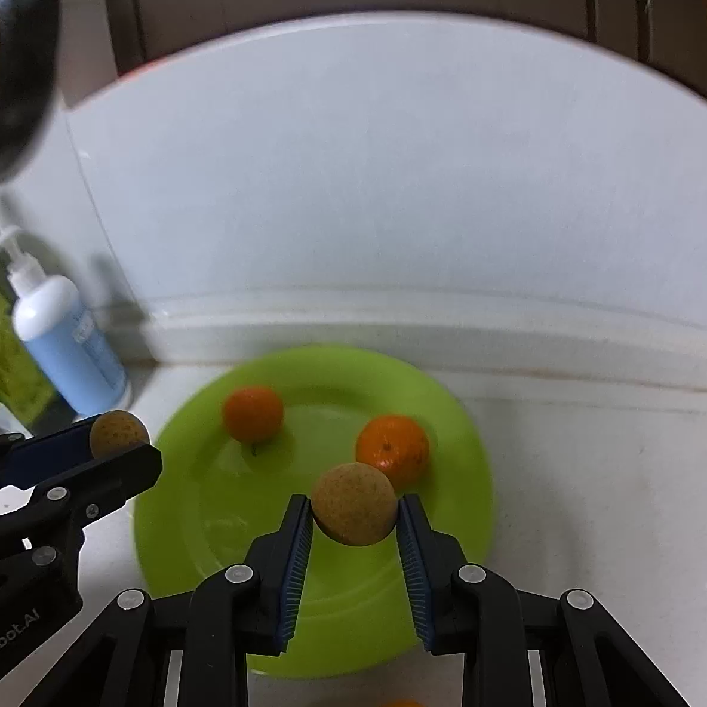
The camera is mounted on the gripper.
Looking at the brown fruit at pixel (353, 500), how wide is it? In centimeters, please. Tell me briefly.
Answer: Roughly 2.6 cm.
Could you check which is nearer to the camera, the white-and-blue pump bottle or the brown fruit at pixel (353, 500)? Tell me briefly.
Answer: The brown fruit, it seems.
